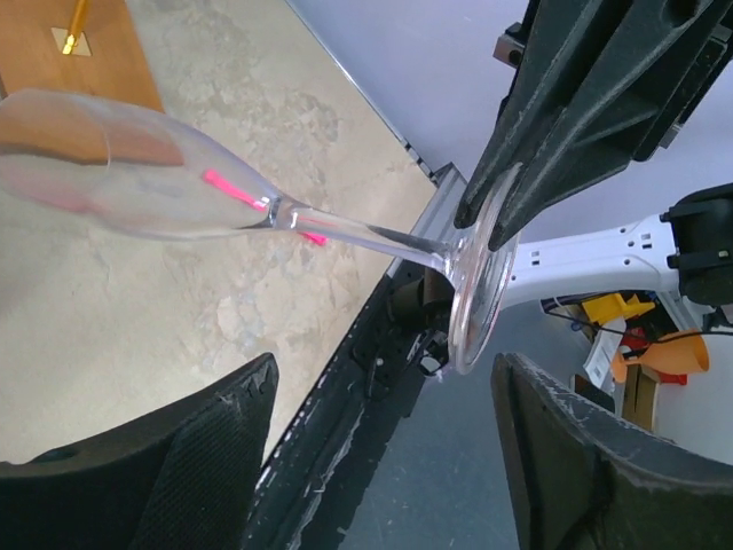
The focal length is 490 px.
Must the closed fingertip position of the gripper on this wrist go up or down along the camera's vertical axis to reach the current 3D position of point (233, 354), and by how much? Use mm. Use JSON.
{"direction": "down", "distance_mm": 52}

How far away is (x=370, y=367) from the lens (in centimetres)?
58.6

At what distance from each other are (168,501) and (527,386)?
0.082 m

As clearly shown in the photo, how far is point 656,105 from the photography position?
0.159 meters

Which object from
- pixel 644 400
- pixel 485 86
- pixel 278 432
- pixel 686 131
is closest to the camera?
pixel 278 432

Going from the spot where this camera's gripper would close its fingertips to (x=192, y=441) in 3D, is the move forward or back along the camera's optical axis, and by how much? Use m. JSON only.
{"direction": "back", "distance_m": 0.052}

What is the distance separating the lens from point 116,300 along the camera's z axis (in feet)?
1.474

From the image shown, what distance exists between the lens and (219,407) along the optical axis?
0.354ft

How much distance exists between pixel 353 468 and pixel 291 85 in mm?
473

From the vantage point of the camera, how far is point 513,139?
140 millimetres

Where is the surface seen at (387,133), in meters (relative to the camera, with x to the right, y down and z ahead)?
(0.034, -0.212, 0.743)

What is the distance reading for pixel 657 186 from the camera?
66.6 centimetres

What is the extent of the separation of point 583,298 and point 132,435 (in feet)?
2.743

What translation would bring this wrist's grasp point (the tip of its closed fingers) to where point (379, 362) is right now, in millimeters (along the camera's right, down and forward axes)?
(8, 79, 446)

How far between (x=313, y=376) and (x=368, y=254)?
180 mm

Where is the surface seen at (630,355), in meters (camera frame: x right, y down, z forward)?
(0.549, 0.168, 0.965)

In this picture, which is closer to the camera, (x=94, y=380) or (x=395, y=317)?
(x=94, y=380)

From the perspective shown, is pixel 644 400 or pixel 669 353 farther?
pixel 644 400

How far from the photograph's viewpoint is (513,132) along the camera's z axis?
140 millimetres

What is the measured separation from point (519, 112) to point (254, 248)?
439mm

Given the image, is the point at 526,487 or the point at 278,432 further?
the point at 278,432

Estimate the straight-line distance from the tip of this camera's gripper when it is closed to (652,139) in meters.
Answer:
0.126

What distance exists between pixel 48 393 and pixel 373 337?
32.3cm

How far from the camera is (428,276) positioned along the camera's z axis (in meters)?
0.563

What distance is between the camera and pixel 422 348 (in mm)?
643

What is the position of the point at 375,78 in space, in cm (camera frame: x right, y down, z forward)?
(1.5, -30.1, 76.1)

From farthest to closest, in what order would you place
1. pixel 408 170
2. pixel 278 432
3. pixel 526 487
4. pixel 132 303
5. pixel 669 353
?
pixel 669 353
pixel 408 170
pixel 278 432
pixel 132 303
pixel 526 487
